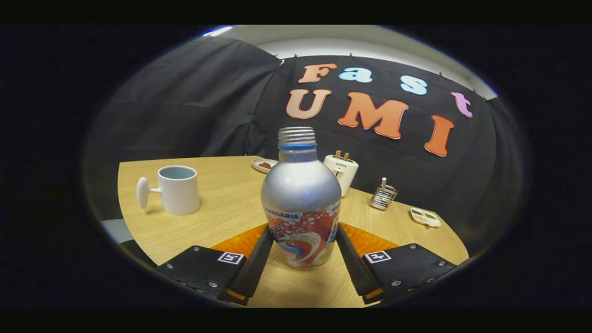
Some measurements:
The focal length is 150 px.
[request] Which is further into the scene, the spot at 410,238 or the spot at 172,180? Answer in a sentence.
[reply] The spot at 410,238 is further away.
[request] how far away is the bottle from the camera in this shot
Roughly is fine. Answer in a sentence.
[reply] The depth is 0.09 m.
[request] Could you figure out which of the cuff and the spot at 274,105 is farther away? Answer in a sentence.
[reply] I don't see any cuff in this image.
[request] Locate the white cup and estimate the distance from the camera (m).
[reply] 178,190, 0.21 m
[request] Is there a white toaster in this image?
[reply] yes
